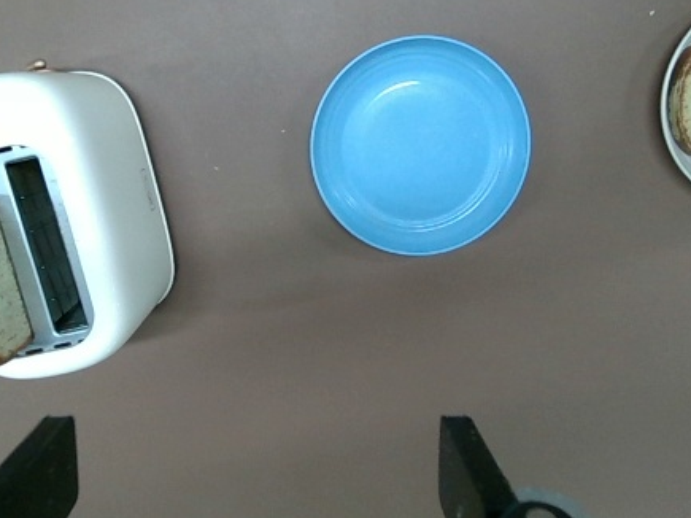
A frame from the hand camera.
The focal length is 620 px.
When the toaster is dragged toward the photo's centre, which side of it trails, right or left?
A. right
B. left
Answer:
B
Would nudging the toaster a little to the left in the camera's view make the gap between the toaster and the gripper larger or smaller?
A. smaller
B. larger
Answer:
B
